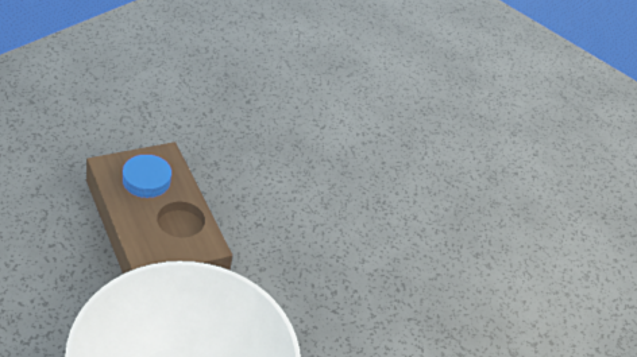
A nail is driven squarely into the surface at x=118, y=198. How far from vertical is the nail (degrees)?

0

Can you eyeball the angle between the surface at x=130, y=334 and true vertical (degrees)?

51

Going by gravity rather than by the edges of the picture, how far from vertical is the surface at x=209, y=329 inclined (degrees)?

52

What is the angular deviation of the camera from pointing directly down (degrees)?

46

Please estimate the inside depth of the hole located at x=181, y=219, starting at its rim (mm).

10

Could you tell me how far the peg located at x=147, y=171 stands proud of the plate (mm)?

9

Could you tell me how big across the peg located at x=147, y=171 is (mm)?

35

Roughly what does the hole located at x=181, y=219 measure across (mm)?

34

